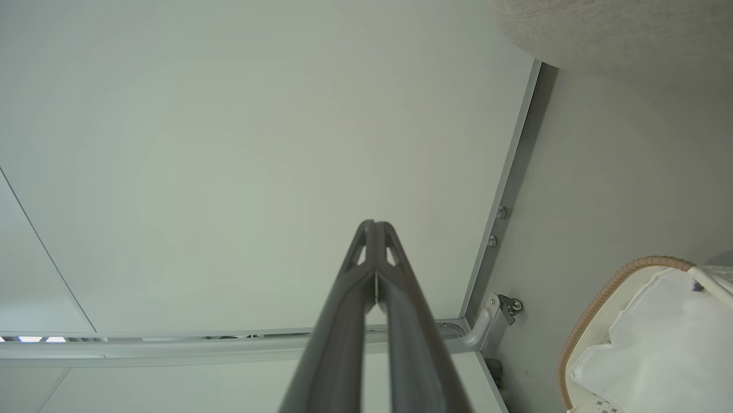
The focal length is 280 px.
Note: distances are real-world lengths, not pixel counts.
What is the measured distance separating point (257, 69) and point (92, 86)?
33.9 cm

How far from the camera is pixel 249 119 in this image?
601 mm

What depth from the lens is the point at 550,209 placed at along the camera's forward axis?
0.648m

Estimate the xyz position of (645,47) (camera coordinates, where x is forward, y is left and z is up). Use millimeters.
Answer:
(174, -185, 104)

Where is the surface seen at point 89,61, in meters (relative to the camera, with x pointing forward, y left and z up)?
(0.518, 0.543, 0.283)

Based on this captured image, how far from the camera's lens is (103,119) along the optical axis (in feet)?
1.865

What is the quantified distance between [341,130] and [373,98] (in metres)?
0.098

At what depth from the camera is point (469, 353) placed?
0.812 metres

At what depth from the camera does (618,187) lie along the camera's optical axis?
19.00 inches

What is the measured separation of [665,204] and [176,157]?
914 mm

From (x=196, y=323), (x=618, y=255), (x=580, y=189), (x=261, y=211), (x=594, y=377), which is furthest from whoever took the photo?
(x=196, y=323)

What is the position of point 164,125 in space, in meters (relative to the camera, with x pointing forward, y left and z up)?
(0.589, 0.433, 0.170)

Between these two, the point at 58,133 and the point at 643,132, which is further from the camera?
the point at 58,133

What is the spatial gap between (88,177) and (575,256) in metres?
1.090

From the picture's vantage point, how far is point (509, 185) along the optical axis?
804mm

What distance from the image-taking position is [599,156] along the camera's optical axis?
522 mm

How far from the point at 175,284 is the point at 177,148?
0.399 meters

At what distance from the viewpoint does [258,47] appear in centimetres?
54.2

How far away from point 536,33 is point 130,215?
86.5 centimetres

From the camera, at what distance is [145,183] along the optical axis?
2.091 feet

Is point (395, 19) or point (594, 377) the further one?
point (395, 19)

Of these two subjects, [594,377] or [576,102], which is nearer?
[594,377]

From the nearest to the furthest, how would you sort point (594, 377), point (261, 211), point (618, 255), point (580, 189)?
1. point (594, 377)
2. point (618, 255)
3. point (580, 189)
4. point (261, 211)
